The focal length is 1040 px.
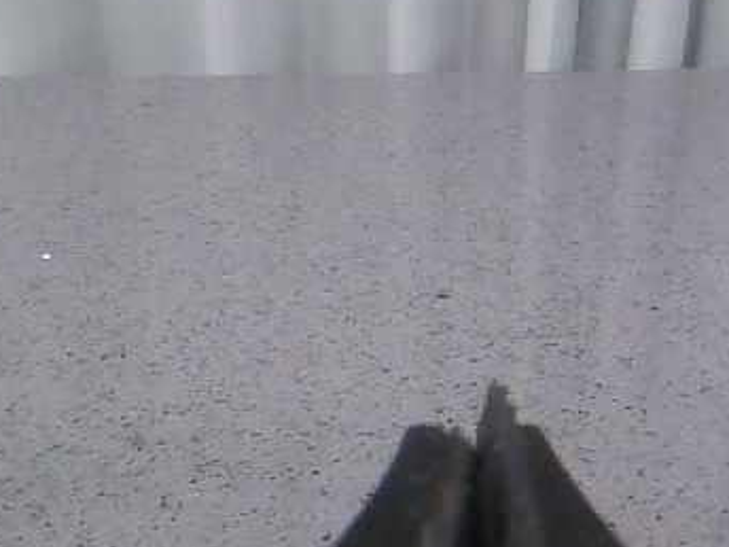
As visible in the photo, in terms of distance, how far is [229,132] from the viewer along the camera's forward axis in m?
0.67

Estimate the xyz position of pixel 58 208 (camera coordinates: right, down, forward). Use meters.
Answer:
(-0.160, -0.034, 0.571)

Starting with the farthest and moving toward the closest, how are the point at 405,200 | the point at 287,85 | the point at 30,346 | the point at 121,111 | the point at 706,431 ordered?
the point at 287,85, the point at 121,111, the point at 405,200, the point at 30,346, the point at 706,431

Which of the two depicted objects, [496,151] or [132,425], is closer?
[132,425]

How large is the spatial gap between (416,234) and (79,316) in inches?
6.65

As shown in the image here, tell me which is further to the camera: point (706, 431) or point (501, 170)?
point (501, 170)

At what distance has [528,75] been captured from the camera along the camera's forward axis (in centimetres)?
78.5

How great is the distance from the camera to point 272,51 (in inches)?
30.80

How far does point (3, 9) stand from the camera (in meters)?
0.75

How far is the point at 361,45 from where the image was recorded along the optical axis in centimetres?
78.7

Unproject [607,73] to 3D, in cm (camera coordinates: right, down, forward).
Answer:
(18.8, -15.6, 79.1)

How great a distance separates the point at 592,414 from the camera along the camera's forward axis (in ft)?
1.29

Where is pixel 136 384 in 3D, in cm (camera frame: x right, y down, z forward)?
(-8.8, 4.3, 42.1)

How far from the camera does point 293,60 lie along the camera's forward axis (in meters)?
0.79

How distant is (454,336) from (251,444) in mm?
107

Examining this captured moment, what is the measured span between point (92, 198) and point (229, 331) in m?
0.17

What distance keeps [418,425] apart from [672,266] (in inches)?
7.06

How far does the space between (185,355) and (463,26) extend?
0.44 meters

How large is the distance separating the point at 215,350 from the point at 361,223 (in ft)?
0.45

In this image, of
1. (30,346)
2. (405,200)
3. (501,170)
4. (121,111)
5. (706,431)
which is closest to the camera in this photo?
(706,431)

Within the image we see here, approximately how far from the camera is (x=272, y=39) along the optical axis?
778mm

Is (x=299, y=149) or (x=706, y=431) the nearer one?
(x=706, y=431)

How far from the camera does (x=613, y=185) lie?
0.60m
